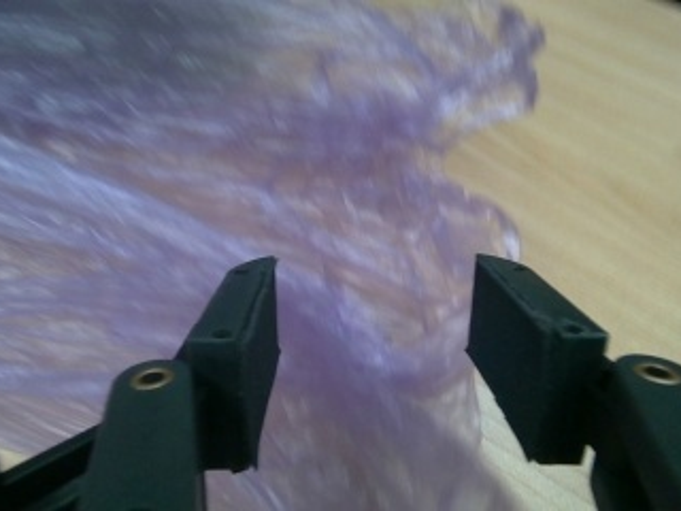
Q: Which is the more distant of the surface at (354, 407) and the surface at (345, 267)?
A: The surface at (345, 267).
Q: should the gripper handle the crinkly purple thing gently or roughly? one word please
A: gently
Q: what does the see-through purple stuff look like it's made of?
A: thin plastic film
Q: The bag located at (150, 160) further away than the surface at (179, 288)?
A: Yes.
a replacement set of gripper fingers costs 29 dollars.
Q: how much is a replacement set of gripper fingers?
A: a replacement set costs 29 dollars.
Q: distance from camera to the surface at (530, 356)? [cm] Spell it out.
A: Seven centimetres.
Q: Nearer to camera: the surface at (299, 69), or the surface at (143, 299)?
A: The surface at (143, 299).
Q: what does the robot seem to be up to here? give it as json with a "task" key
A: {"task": "reaching to grasp a crumpled purple sheet or bag"}
